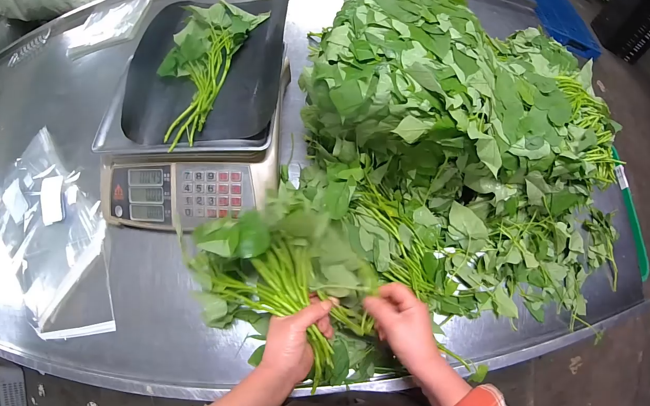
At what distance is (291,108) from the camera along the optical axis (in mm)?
609

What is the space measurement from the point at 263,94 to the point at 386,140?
0.638 feet

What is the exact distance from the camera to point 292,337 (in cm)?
34.9

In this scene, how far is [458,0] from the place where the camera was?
1.711ft

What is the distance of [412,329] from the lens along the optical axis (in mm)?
348

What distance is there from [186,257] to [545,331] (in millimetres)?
645

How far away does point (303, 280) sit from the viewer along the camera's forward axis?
0.386m

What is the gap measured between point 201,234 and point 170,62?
324mm

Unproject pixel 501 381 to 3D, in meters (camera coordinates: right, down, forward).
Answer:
(0.684, 0.705, 0.991)

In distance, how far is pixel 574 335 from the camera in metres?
0.437

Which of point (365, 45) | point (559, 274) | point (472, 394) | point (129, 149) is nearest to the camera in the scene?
point (472, 394)

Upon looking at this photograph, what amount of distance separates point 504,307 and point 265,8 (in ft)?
2.404

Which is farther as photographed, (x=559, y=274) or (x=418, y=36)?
(x=559, y=274)

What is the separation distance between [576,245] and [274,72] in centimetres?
63.4

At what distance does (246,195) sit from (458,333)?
41.8 centimetres

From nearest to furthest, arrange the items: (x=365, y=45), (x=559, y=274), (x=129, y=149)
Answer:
(x=365, y=45) < (x=129, y=149) < (x=559, y=274)

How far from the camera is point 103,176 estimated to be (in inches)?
19.28

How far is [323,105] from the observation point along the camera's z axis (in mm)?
429

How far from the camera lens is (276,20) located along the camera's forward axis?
1.724ft

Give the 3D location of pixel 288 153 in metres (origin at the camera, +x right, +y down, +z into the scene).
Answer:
(-0.066, -0.091, 0.582)

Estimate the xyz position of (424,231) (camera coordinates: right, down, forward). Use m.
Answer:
(0.164, 0.047, 0.519)

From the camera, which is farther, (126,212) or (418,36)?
(126,212)

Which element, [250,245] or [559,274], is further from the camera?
[559,274]
